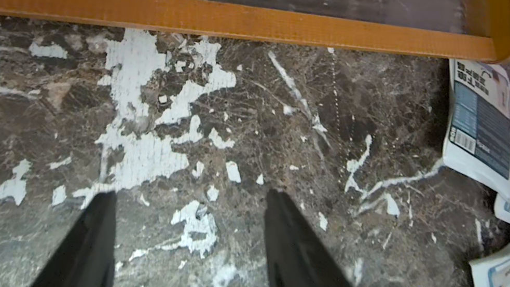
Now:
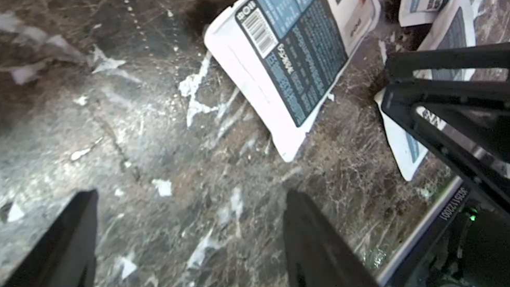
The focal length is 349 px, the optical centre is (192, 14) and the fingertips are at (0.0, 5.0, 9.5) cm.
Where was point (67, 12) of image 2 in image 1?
[311, 90]
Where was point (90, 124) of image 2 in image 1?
[302, 154]
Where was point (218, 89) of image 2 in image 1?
[366, 179]
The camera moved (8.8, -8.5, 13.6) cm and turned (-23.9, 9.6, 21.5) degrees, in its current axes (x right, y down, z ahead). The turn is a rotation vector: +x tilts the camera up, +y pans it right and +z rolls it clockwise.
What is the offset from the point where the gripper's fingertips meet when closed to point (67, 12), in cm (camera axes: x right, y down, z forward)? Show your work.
Match in image 1: (311, 90)
Lens distortion: small
Without the rotation = (311, 90) rotated by (23.9, -9.6, -21.5) degrees = (243, -92)
Shift in x = 243 - 67 = 176 px
Pixels from centre = 243 - 192 = 51 px
Depth = (focal length * move right - pixels from centre * move ahead) / shift = (349 * 8.8 - 51 * 13.6) / 176 = (3071.2 - 693.6) / 176 = 2377.6 / 176 = 13.5 cm
Right of the camera = (x - centre x) * depth / focal length = (67 - 192) * 13.5 / 349 = -4.8 cm
Down from the camera = (y - centre y) * depth / focal length = (12 - 14) * 13.5 / 349 = -0.1 cm
From the fingertips = (right, down, depth) - fingertips = (-4.8, -0.1, 13.5) - (0.0, 5.0, 9.5) = (-4.8, -5.1, 4.0) cm
Between the fingers? no
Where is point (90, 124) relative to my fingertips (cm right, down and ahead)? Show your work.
Match in image 1: (302, 154)
Lens distortion: small
Without the rotation = (302, 154) rotated by (23.9, -9.6, -21.5) degrees = (250, -32)
Shift in x = 250 - 90 = 160 px
Pixels from centre = 250 - 192 = 58 px
Depth = (focal length * move right - pixels from centre * move ahead) / shift = (349 * 8.8 - 58 * 13.6) / 160 = (3071.2 - 788.8) / 160 = 2282.4 / 160 = 14.3 cm
Right of the camera ~ -4.2 cm
Down from the camera ~ 4.2 cm
From the fingertips = (right, down, depth) - fingertips = (-4.2, 4.2, 14.3) - (0.0, 5.0, 9.5) = (-4.2, -0.8, 4.8) cm
Between the fingers? no
